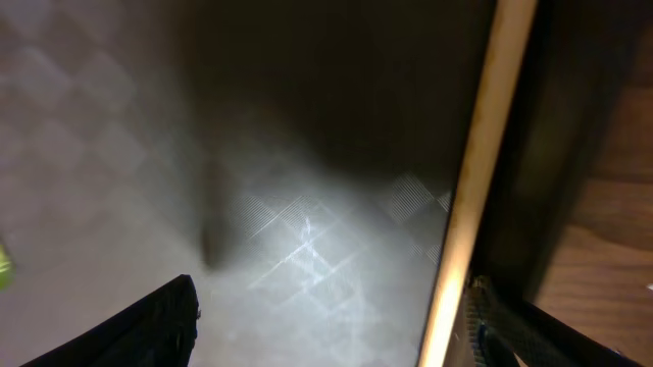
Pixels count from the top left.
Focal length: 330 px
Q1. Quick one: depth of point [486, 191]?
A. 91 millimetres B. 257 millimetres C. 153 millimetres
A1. A

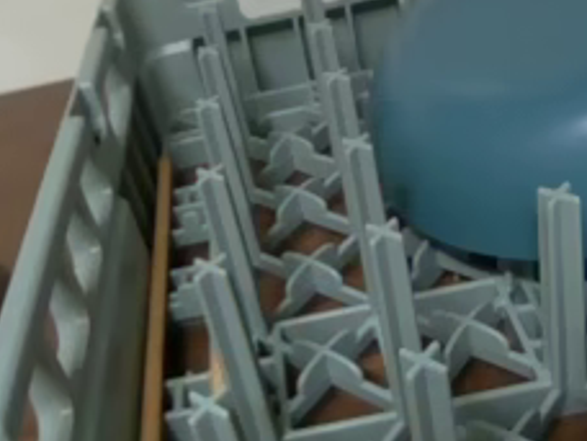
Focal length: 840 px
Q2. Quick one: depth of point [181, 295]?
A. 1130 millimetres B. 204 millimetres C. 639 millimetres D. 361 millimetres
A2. D

